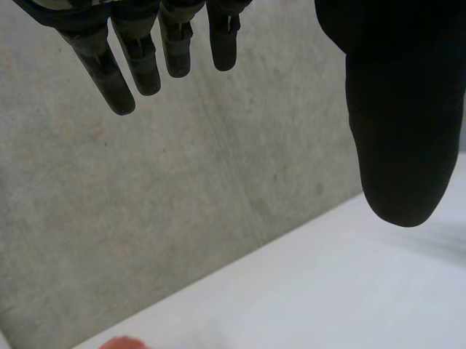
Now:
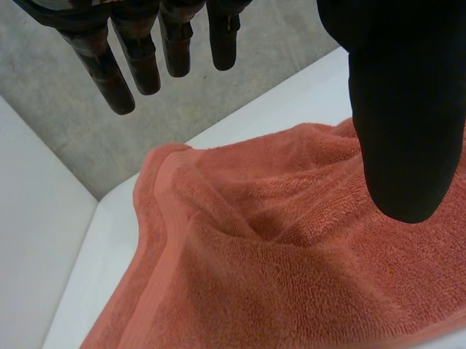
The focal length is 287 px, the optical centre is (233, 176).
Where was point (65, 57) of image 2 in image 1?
[41, 224]
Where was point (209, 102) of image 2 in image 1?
[173, 272]
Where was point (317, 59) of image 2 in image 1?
[279, 240]
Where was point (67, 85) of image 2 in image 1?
[34, 249]
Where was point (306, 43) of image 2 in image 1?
[270, 225]
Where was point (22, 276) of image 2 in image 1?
out of view
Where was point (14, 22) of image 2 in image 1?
[3, 193]
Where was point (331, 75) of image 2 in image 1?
[287, 271]
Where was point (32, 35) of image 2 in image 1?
[16, 204]
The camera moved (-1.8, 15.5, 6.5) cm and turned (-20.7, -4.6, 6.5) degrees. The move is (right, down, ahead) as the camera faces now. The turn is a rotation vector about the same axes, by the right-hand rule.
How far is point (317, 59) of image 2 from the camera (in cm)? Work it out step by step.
Match in image 1: (279, 240)
Lens distortion: small
Without the rotation = (279, 240) rotated by (20.7, 4.6, -6.5) degrees = (304, 128)
Shift in y = 128 − 59 = 69 px
Pixels from centre = 128 − 176 = -48 px
Depth = (focal length × move down − pixels from centre × move ahead) / shift = (287 × 15.5 − (-48) × 6.5) / 69 = (4448.5 − (-312)) / 69 = 4760.5 / 69 = 69.0 cm
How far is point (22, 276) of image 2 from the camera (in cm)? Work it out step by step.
Match in image 1: out of view, so can't triangulate
Depth ≈ 34.0 cm
